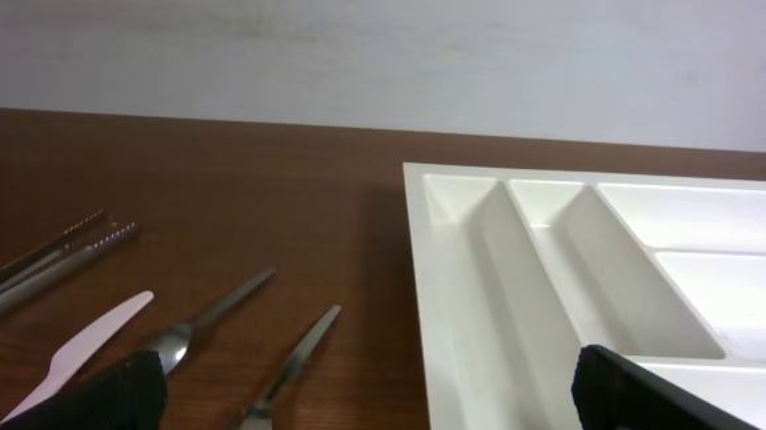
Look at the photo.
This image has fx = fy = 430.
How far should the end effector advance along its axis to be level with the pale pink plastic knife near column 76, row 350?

Roughly 13.8 cm.

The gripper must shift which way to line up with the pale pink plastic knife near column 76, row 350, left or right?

Left.

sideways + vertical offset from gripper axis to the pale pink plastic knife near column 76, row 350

19.1 cm to the left, 12.6 cm down.

